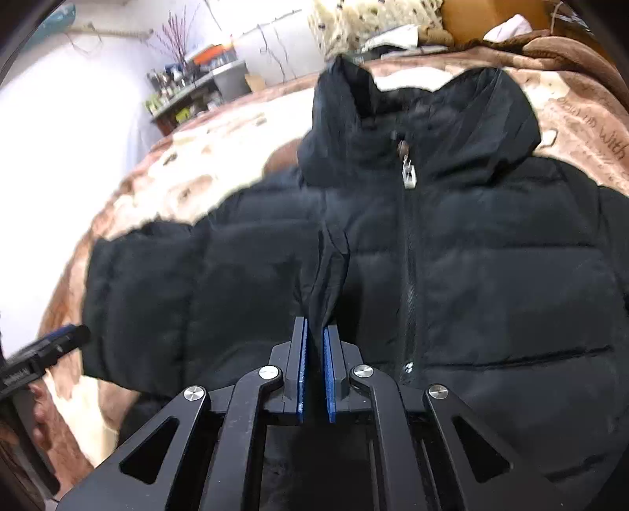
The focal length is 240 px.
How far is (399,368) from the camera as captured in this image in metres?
0.13

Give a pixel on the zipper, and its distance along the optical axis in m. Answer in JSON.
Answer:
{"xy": [409, 172], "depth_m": 0.196}

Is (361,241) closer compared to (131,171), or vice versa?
(361,241)

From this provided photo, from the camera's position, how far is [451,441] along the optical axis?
43 millimetres

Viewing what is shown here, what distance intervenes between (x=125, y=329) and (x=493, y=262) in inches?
10.55

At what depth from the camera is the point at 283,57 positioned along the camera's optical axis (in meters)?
1.26

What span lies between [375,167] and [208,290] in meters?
0.18

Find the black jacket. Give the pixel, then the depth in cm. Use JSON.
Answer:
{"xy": [491, 275], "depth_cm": 12.7}

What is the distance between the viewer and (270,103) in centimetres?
66.3

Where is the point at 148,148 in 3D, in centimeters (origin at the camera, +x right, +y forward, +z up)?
(-123.0, 136.1, 86.1)

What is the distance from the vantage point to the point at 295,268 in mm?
154

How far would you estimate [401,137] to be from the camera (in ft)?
0.66

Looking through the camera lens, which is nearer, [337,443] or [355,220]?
[337,443]

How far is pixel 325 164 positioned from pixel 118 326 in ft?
0.78

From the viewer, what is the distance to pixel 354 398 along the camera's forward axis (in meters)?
0.07

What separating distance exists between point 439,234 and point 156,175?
808 mm

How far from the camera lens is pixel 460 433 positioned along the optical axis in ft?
0.16

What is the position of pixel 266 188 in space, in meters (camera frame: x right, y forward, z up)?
(-0.049, 0.247, 0.080)

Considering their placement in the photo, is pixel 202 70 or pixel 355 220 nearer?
pixel 355 220
